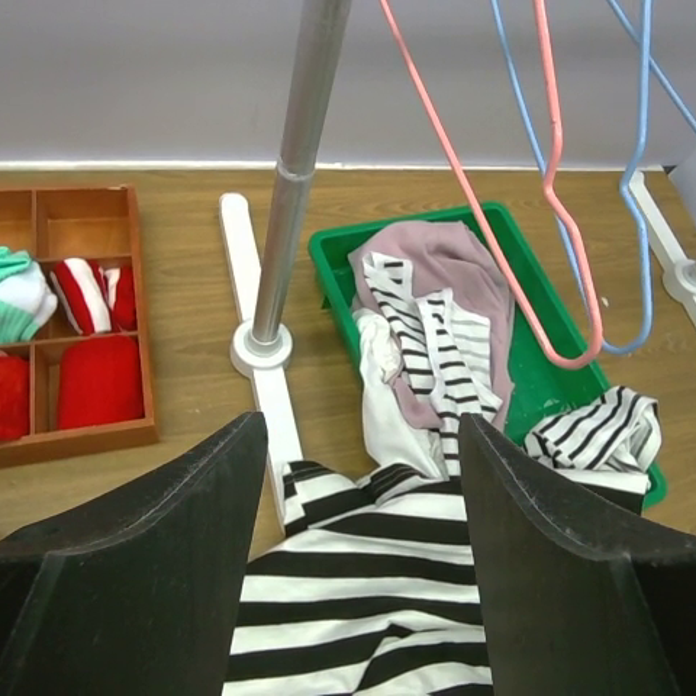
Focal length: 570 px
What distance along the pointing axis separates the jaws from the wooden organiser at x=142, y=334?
around 253 mm
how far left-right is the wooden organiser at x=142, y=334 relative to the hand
left by 208 mm
